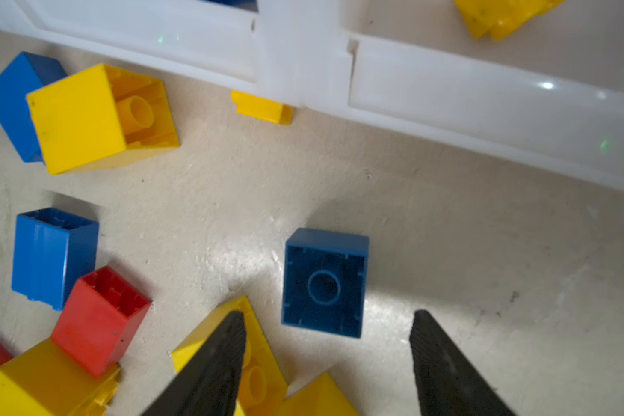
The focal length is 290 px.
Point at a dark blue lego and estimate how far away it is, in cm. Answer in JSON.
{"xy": [326, 257], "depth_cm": 11.6}
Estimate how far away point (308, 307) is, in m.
0.117
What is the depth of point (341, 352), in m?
0.136
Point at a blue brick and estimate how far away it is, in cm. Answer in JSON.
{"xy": [55, 239], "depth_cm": 13.9}
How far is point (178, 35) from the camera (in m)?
0.093
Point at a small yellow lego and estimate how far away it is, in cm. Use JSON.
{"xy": [100, 115], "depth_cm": 11.0}
